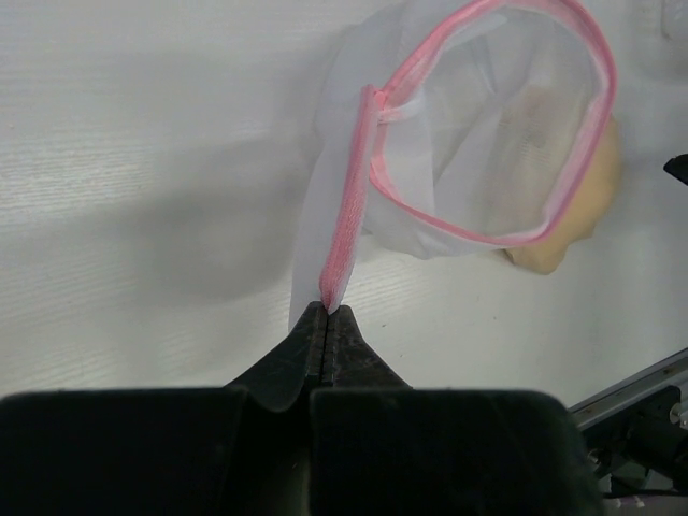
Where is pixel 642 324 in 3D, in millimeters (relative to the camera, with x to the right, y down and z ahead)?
(378, 77, 532)

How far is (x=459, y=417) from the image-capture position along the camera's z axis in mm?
32

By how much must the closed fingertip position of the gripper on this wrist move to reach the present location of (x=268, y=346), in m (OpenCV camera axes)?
(-0.055, 0.047, 0.172)

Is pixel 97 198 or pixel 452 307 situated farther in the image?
pixel 452 307

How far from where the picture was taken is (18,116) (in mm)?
237

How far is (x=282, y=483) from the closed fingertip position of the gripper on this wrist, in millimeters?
92

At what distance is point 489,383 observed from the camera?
42.9 centimetres

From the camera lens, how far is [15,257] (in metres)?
0.25

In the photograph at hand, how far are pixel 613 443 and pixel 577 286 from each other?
0.22m

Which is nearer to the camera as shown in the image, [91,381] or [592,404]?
[91,381]

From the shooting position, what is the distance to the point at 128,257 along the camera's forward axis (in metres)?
0.27

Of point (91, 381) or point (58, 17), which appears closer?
point (58, 17)

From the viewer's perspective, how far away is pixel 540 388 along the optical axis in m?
0.46

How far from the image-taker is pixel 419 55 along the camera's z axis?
0.622 ft

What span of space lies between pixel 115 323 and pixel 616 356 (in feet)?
1.80

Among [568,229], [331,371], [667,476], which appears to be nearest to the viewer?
[331,371]

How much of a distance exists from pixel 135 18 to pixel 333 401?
301 mm

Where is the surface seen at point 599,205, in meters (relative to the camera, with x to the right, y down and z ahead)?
(0.237, -0.055, 0.392)

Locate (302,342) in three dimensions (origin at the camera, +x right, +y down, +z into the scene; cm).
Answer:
(-1.1, 1.9, 10.2)

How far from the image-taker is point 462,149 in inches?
13.02

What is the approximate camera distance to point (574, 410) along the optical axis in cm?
49.2

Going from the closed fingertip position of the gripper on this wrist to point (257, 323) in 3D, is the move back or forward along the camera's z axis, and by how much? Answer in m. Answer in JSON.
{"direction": "forward", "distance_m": 0.166}

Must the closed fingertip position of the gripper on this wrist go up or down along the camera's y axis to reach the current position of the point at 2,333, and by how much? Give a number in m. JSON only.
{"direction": "down", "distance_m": 0.025}

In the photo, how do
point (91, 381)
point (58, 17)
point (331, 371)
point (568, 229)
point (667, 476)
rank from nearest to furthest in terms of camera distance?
1. point (331, 371)
2. point (58, 17)
3. point (91, 381)
4. point (568, 229)
5. point (667, 476)

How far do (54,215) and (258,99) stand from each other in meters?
0.15

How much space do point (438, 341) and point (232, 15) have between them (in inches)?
12.18

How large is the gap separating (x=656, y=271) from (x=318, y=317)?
1.873ft
